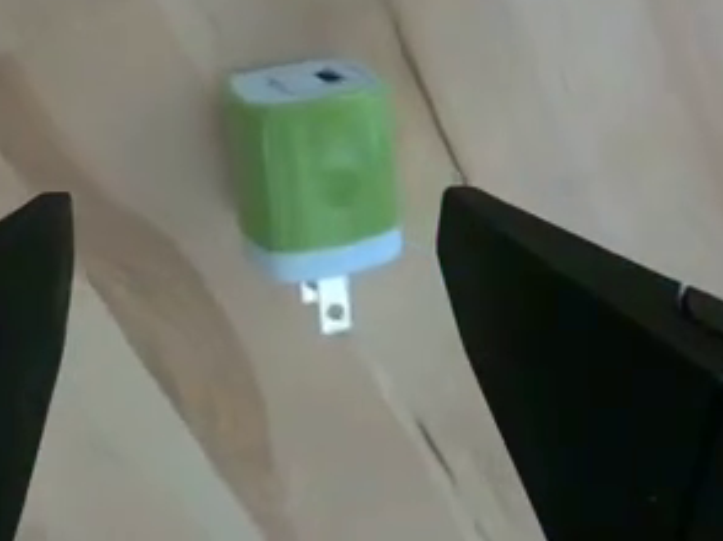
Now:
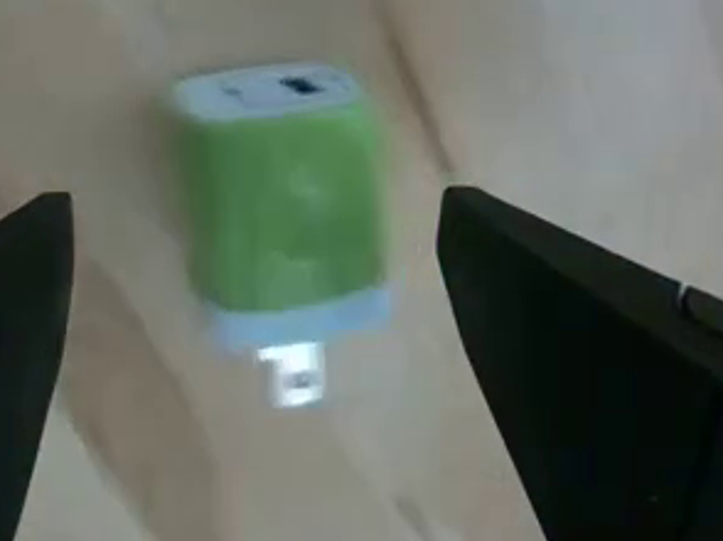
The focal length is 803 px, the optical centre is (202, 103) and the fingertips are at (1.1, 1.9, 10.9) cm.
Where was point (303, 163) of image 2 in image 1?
[331, 136]
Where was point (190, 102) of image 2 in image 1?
[241, 91]
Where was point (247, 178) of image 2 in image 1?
[286, 149]
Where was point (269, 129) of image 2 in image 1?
[303, 110]
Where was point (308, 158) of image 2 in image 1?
[335, 132]
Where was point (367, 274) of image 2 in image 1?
[384, 221]
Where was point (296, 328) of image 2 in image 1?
[326, 265]
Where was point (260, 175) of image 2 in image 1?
[296, 146]
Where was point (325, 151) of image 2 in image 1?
[349, 126]
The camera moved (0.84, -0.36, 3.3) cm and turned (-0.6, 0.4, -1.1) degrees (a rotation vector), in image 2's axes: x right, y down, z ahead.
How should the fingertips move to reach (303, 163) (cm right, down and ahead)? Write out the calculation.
Match in image 1: (331, 136)
Lens distortion: small
Corrected for the turn = (331, 136) rotated by (0.6, -0.4, 1.1) degrees = (325, 130)
Disparity in y = 130 - 163 = -33 px
Pixels from centre = 130 - 103 = 27 px
Depth = (focal length × move down - pixels from centre × move ahead) / disparity = (803 × (-0.36) - 27 × 3.3) / (-33) = (-289.08 - 89.1) / (-33) = -378.18 / (-33) = 11.5 cm
Right of the camera = (x - centre x) × depth / focal length = (303 - 202) × 11.5 / 803 = 1.4 cm
Down from the camera = (y - centre y) × depth / focal length = (163 - 103) × 11.5 / 803 = 0.9 cm
From the fingertips = (right, down, depth) - fingertips = (1.4, 0.9, 11.5) - (1.1, 1.9, 10.9) = (0.3, -1.0, 0.6) cm
Would closing now pinch that exact spot? maybe
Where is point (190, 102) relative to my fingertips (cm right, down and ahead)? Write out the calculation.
Match in image 1: (241, 91)
Lens distortion: small
Corrected for the turn = (241, 91) rotated by (0.6, -0.4, 1.1) degrees = (236, 83)
Disparity in x = 236 - 190 = 46 px
Pixels from centre = 236 - 202 = 34 px
Depth = (focal length × move right - pixels from centre × move ahead) / disparity = (803 × 0.84 - 34 × 3.3) / 46 = (674.52 - 112.2) / 46 = 562.32 / 46 = 12.2 cm
Right of the camera = (x - centre x) × depth / focal length = (190 - 202) × 12.2 / 803 = -0.2 cm
Down from the camera = (y - centre y) × depth / focal length = (102 - 103) × 12.2 / 803 = 0.0 cm
From the fingertips = (right, down, depth) - fingertips = (-0.2, 0.0, 12.2) - (1.1, 1.9, 10.9) = (-1.3, -1.9, 1.3) cm
Would closing now pinch that exact spot? no
